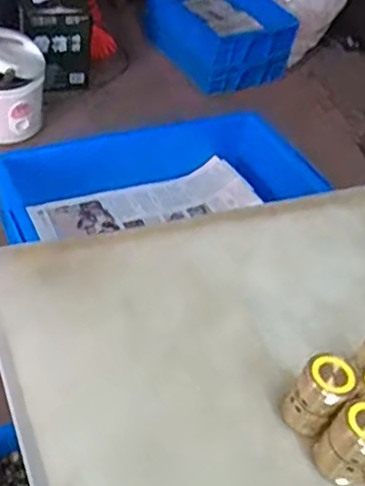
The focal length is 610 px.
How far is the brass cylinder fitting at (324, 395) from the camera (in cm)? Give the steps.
Endpoints: (350, 362), (289, 427)
Physical size ≈ 6.7 cm
Apparent size = sqrt((350 - 289)^2 + (427 - 362)^2) = 89 px
Depth = focal length * physical size / apparent size = 610 * 6.7 / 89 = 45.9 cm
